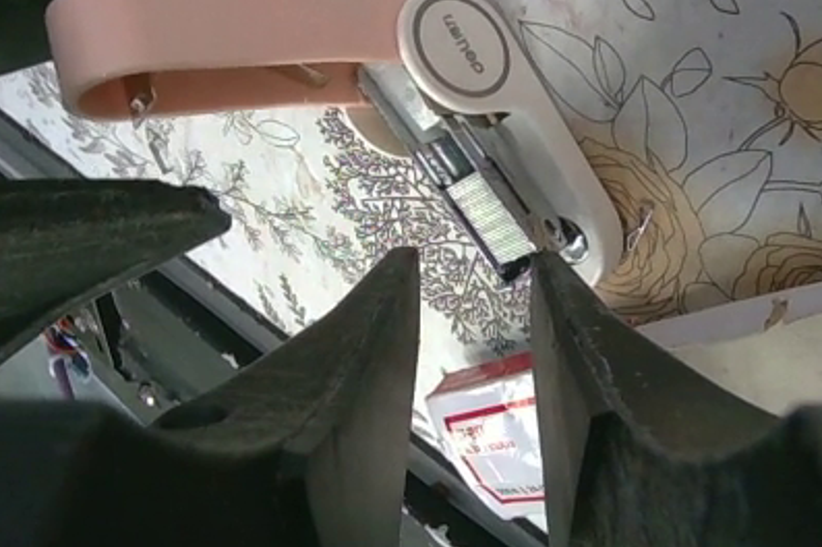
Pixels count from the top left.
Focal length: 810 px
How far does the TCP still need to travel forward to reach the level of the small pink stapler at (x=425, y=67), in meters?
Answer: 0.024
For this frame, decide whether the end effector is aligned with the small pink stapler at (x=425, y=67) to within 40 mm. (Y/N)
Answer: Y.
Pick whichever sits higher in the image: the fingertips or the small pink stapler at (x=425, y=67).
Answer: The small pink stapler at (x=425, y=67).
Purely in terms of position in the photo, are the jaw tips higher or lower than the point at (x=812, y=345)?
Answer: Higher.
